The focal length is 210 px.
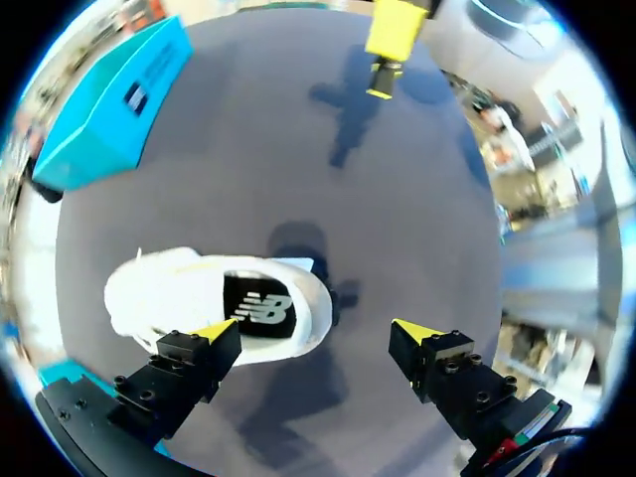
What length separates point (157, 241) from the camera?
0.746 ft

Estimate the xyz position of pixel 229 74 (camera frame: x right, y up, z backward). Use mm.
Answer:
(-166, 324, -278)

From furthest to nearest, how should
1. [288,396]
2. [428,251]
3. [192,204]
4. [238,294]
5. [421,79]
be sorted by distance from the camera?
[421,79] → [428,251] → [192,204] → [288,396] → [238,294]

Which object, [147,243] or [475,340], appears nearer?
[147,243]

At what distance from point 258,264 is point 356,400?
0.757ft

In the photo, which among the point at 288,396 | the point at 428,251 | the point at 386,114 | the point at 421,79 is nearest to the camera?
the point at 288,396

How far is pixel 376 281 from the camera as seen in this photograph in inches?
9.80

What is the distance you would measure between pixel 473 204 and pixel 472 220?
0.031 meters

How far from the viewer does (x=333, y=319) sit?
0.236 metres

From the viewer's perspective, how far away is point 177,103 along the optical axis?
259mm

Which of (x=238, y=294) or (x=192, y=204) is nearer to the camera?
(x=238, y=294)

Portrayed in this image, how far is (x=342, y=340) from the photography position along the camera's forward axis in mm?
235

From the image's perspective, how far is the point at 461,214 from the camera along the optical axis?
27.7 cm

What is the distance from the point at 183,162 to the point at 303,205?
7.58 inches

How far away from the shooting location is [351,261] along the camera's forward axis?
0.818 ft

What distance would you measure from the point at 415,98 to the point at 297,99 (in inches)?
9.23

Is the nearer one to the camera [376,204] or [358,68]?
[376,204]

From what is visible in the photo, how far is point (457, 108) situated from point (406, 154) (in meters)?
0.249

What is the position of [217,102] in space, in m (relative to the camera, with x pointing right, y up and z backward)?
(-0.166, 0.236, -0.265)

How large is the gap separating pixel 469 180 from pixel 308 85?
0.327 m

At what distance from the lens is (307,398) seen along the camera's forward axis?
0.717 feet

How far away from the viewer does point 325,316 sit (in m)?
0.141

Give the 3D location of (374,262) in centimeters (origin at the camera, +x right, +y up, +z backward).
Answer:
(7.2, -2.4, -25.2)
